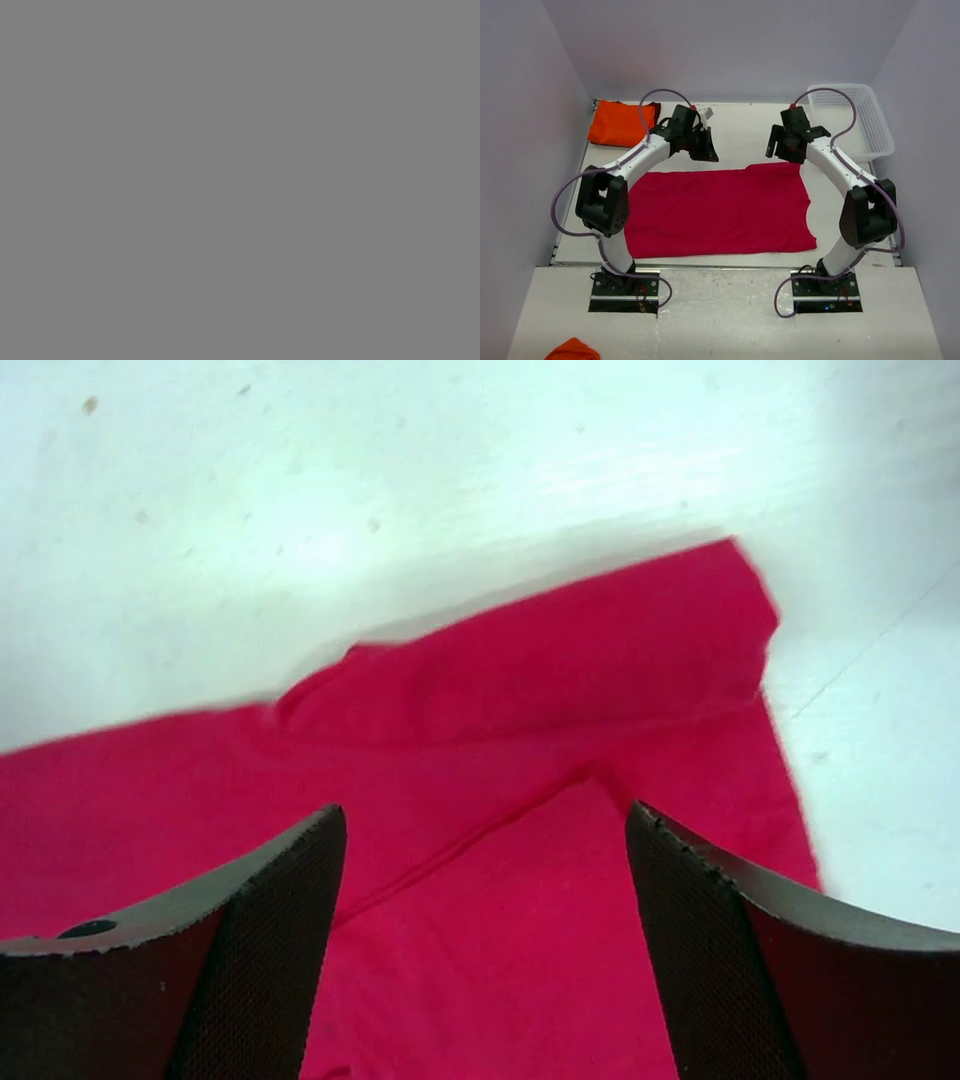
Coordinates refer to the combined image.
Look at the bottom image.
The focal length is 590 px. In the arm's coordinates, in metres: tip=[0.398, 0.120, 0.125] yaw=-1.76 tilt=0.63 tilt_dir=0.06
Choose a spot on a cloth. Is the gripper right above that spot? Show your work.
Cloth: at (570, 692)
Where the gripper would land: (529, 713)
Error right in the picture: about 0.017 m
Error up in the picture: about 0.009 m
Picture right, in the arm's axes = (cos(yaw), sin(yaw)) = (cos(-1.76), sin(-1.76)) = (-0.188, -0.982)
Picture up, in the arm's axes = (-sin(yaw), cos(yaw)) = (0.982, -0.188)
Move = error right * picture right + error up * picture up = 0.017 * (-0.188, -0.982) + 0.009 * (0.982, -0.188) = (0.006, -0.018) m
Goal = tip + move = (0.398, 0.120) + (0.006, -0.018) = (0.404, 0.102) m
Length of the move = sqrt(0.006^2 + (-0.018)^2) = 0.019 m
Lined up (within 0.02 m)? 0.019 < 0.02, so yes
